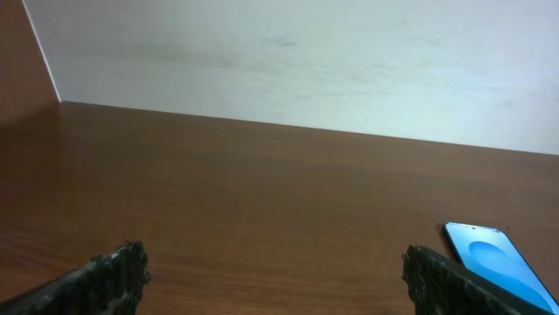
Prompt: how far do I still have to push forward to be even with the phone
Give it in centimetres.
Response: About 18.8 cm.

Prompt: sideways move needed to align with the phone, in centimetres?
Response: Right by 24.5 cm.

